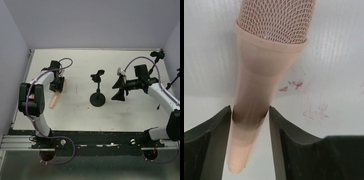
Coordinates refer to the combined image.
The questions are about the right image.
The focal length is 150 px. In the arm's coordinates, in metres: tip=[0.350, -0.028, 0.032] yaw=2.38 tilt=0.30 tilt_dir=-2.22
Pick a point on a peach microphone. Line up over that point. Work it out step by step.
Peach microphone: pixel (264, 75)
Spot straight below the gripper: (250, 110)
Offset right in the image ≈ 0.014 m
Offset up in the image ≈ 0.046 m
Image right, in the arm's axes = (cos(yaw), sin(yaw)) = (cos(2.38), sin(2.38)) = (-0.724, 0.690)
Image up, in the arm's axes = (-sin(yaw), cos(yaw)) = (-0.690, -0.724)
Move = offset right × image right + offset up × image up = 0.014 × (-0.724, 0.690) + 0.046 × (-0.690, -0.724) = (-0.042, -0.024) m
New position = tip + move = (0.350, -0.028) + (-0.042, -0.024) = (0.308, -0.052) m
Distance to move = √((-0.042)² + (-0.024)²) = 0.048 m
Already lined up (within 0.02 m)? 0.048 ≥ 0.02, so no
